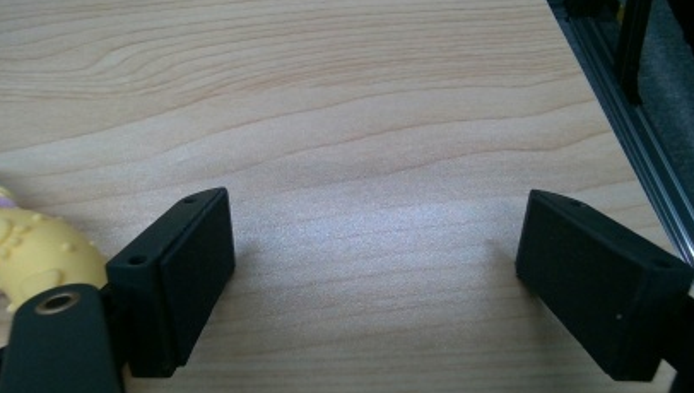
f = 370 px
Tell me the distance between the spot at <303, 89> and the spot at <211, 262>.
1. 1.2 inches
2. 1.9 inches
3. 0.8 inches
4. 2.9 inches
4.
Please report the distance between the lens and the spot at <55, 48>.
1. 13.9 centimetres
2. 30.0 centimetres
1.
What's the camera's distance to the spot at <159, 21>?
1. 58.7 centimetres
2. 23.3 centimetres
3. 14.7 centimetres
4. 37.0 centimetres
3.
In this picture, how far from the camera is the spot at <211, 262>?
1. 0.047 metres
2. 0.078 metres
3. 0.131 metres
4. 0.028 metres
2.
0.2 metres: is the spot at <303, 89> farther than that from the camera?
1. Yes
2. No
2.
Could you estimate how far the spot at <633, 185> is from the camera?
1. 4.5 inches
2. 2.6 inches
1.
